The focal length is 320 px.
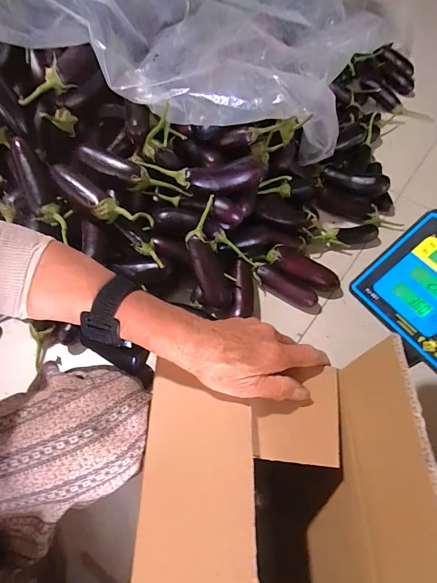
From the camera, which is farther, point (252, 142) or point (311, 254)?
point (311, 254)

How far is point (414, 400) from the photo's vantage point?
8.66 inches

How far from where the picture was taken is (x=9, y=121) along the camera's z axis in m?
0.71

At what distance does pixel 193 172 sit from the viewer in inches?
29.09

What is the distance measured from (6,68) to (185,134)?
44.5 centimetres

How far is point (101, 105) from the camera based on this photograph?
81.6 cm

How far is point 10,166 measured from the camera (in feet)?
2.50

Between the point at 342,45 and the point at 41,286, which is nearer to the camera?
the point at 41,286

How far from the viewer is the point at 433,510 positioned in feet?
0.62

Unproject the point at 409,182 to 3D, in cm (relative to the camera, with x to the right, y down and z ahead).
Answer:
(59.2, -33.4, 105.3)

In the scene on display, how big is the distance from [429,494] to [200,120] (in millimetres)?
816

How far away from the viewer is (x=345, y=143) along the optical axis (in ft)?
3.38

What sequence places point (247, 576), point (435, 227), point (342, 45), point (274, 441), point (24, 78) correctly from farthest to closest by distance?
point (342, 45) → point (24, 78) → point (435, 227) → point (274, 441) → point (247, 576)

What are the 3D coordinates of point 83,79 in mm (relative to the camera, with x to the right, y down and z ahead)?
(-316, -491, 775)

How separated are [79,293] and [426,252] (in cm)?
43.4

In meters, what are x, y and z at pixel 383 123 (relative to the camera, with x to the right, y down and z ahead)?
(0.593, -0.604, 1.235)

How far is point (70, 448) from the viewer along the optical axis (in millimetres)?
238

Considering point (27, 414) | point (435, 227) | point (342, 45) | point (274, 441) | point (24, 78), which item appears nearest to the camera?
point (27, 414)

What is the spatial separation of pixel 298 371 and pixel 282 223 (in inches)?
23.32

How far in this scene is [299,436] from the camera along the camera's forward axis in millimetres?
295

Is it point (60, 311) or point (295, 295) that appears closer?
point (60, 311)

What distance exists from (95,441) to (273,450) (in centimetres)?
15.5

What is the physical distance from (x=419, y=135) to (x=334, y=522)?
1.36 metres
